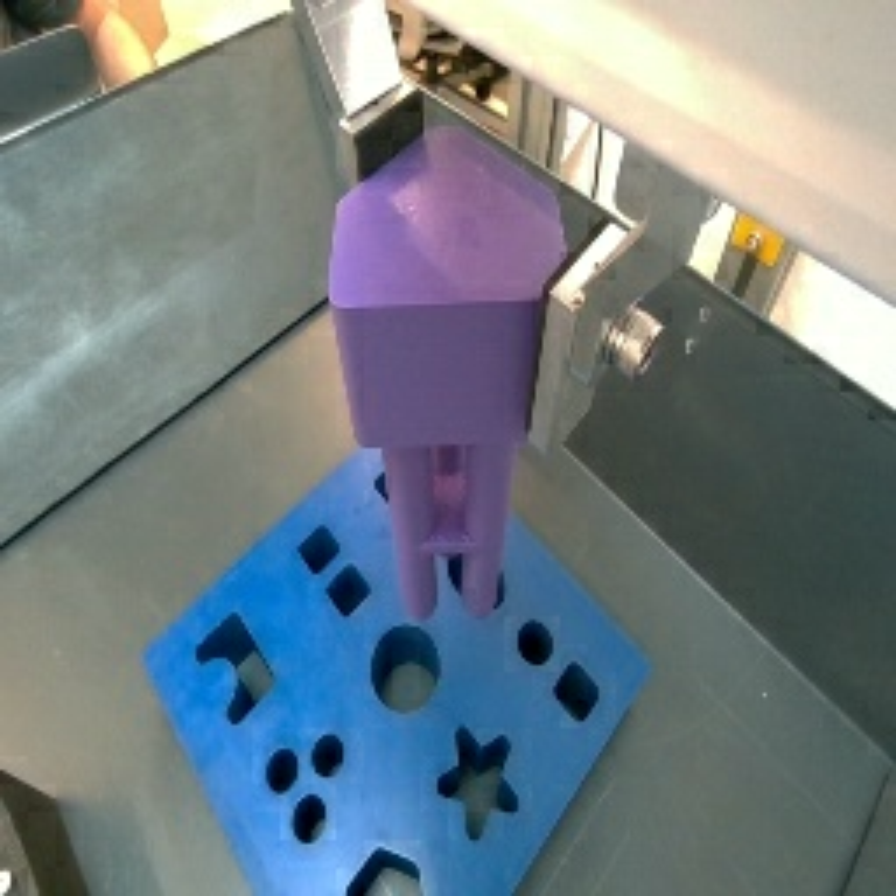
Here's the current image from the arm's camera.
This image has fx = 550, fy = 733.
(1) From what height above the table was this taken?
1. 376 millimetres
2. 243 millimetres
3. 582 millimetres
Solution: 1. 376 millimetres
